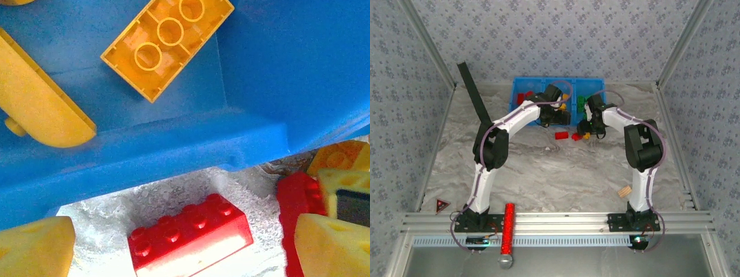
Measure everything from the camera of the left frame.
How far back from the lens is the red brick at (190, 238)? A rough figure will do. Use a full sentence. The red brick at (190, 238) is at a depth of 14 centimetres.
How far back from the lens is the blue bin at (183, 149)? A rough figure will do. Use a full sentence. The blue bin at (183, 149) is at a depth of 10 centimetres.
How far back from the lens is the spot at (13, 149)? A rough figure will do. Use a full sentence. The spot at (13, 149) is at a depth of 13 centimetres.
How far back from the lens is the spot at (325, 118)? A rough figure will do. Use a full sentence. The spot at (325, 118) is at a depth of 10 centimetres.
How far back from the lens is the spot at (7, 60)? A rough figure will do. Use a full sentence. The spot at (7, 60) is at a depth of 10 centimetres.
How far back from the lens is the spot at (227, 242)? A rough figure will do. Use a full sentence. The spot at (227, 242) is at a depth of 15 centimetres.
